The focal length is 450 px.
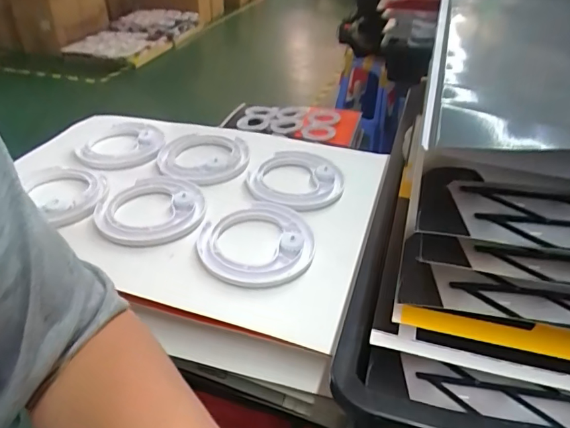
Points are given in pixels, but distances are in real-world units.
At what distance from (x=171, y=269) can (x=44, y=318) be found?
0.258m

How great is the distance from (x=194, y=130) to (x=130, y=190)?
7.34 inches

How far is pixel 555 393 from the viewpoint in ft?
0.845

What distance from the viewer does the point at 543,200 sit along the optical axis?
0.236 meters

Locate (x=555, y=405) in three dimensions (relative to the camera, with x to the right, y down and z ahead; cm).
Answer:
(15.2, 10.8, 25.4)

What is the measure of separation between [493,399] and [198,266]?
13.49 inches

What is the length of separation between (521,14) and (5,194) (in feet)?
1.537

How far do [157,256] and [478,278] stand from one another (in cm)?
37.8

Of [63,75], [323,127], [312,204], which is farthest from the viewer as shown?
[63,75]

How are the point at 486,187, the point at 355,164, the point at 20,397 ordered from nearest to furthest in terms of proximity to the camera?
1. the point at 486,187
2. the point at 20,397
3. the point at 355,164

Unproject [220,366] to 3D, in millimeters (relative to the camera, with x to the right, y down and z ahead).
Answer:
(-67, 158, 469)

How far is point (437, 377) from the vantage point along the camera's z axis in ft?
0.876

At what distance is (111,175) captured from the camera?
0.625 m

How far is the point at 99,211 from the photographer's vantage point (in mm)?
557

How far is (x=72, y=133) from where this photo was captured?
0.720m

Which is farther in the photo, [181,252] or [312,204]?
[312,204]

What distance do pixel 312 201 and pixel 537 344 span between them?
37.1 cm

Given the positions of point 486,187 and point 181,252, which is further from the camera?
point 181,252

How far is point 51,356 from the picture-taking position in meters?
0.277

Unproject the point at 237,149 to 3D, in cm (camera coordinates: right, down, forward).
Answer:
(-7.2, -9.7, 68.2)

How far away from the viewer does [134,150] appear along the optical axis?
68.2 cm

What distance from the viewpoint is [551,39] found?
493mm

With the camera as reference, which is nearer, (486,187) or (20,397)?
(486,187)
